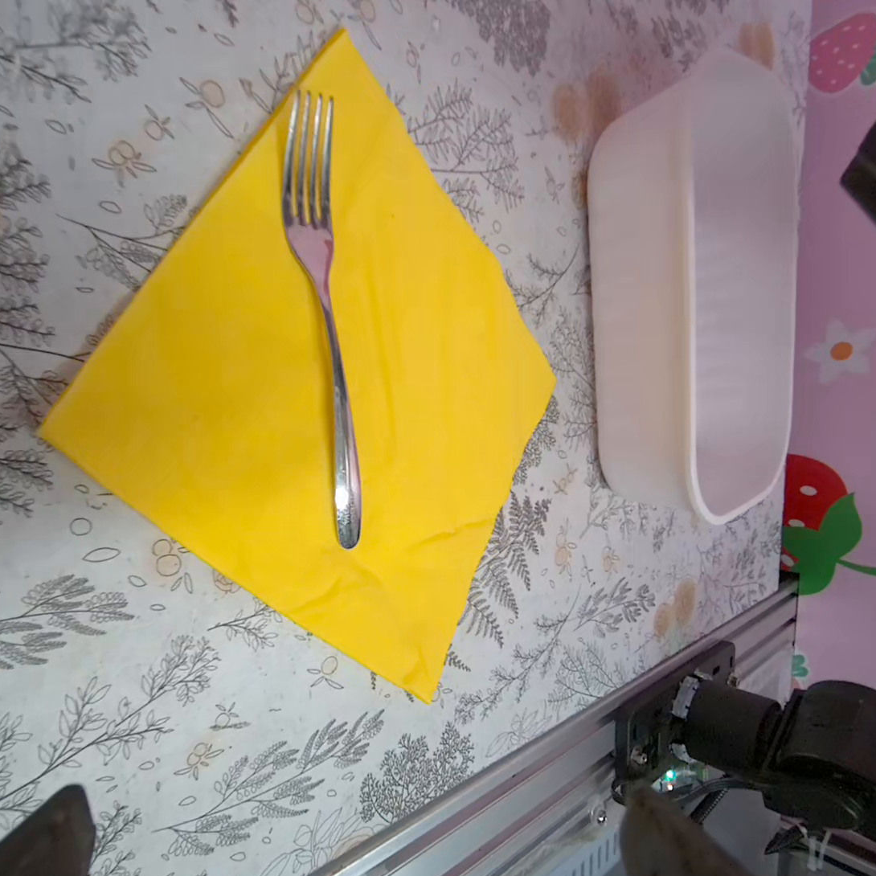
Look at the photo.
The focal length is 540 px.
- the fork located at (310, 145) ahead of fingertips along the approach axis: 190 millimetres.
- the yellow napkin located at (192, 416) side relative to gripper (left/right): Left.
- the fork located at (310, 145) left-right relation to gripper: Left.
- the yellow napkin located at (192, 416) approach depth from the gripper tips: 127 millimetres.
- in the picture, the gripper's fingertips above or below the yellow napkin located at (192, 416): Below.
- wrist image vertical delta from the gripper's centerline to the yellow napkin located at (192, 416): Up: 27 millimetres.
